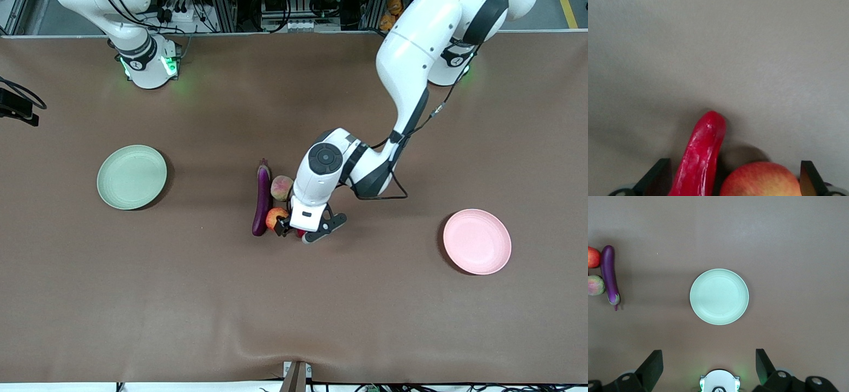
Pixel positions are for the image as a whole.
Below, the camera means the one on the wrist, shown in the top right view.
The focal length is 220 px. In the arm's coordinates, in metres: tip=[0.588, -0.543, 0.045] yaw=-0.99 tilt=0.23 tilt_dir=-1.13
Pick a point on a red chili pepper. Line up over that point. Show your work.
Red chili pepper: at (694, 170)
Where the gripper would land: (728, 148)
Error right in the image ≈ -0.032 m
Error up in the image ≈ -0.004 m
Image right, in the arm's axes = (cos(yaw), sin(yaw)) = (cos(-0.99), sin(-0.99)) = (0.549, -0.836)
Image up, in the arm's axes = (-sin(yaw), cos(yaw)) = (0.836, 0.549)
Move = error right × image right + error up × image up = -0.032 × (0.549, -0.836) + (-0.004) × (0.836, 0.549) = (-0.021, 0.025) m
New position = tip + move = (0.588, -0.543) + (-0.021, 0.025) = (0.567, -0.518) m
Distance to move = √((-0.021)² + 0.025²) = 0.033 m
Lined up before the move (within 0.02 m)? 0.033 ≥ 0.02, so no
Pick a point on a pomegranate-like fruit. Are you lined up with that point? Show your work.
Pomegranate-like fruit: at (759, 192)
Where the gripper would land: (728, 148)
Error right in the image ≈ 0.018 m
Error up in the image ≈ -0.018 m
Image right, in the arm's axes = (cos(yaw), sin(yaw)) = (cos(-0.99), sin(-0.99)) = (0.549, -0.836)
Image up, in the arm's axes = (-sin(yaw), cos(yaw)) = (0.836, 0.549)
Move = error right × image right + error up × image up = 0.018 × (0.549, -0.836) + (-0.018) × (0.836, 0.549) = (-0.005, -0.025) m
New position = tip + move = (0.588, -0.543) + (-0.005, -0.025) = (0.583, -0.568) m
Distance to move = √((-0.005)² + (-0.025)²) = 0.025 m
Lined up (within 0.02 m)? 0.025 ≥ 0.02, so no
